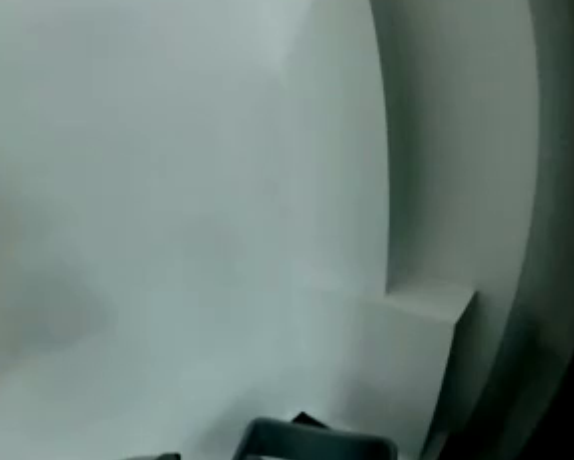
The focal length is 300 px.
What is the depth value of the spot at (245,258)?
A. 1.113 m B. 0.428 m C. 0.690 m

B

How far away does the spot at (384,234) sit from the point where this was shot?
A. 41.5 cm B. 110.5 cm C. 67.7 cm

A

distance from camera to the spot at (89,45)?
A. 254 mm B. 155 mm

A

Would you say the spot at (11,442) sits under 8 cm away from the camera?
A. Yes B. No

B

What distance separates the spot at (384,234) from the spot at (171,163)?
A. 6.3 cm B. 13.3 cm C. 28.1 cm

C

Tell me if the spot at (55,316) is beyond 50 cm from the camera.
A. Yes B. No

B

